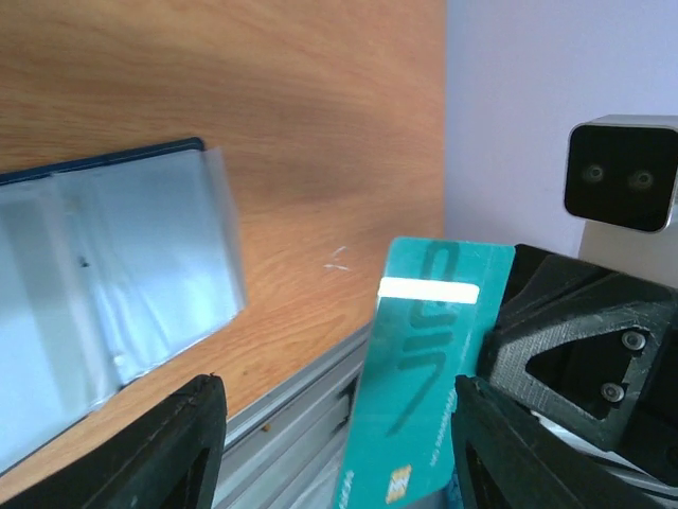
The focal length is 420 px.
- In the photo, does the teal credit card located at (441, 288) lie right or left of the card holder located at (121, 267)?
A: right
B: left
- A
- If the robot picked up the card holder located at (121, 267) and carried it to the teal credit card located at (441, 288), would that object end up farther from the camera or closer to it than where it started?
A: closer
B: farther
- A
